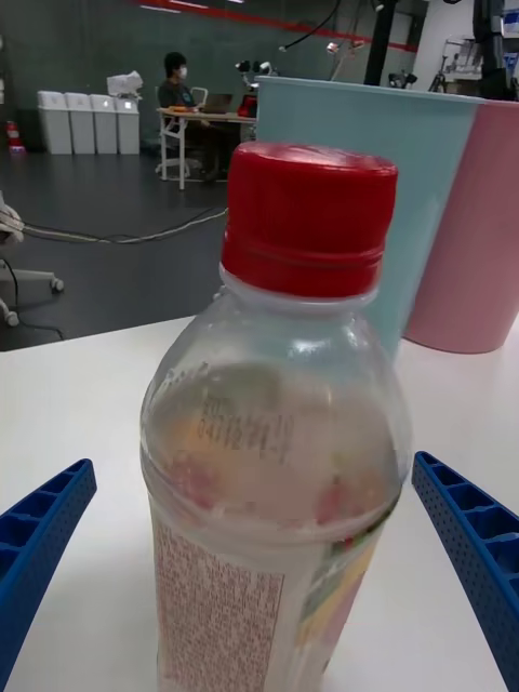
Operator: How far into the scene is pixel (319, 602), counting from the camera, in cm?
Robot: About 10.6 cm.
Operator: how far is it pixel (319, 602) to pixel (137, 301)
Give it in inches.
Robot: About 90.3 in.
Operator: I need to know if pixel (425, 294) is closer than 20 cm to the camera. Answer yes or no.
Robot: No.
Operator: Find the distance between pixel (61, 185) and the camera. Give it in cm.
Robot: Depth: 443.7 cm.
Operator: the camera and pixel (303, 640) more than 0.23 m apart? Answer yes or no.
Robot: No.
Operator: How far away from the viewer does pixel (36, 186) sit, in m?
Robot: Its depth is about 4.318 m.
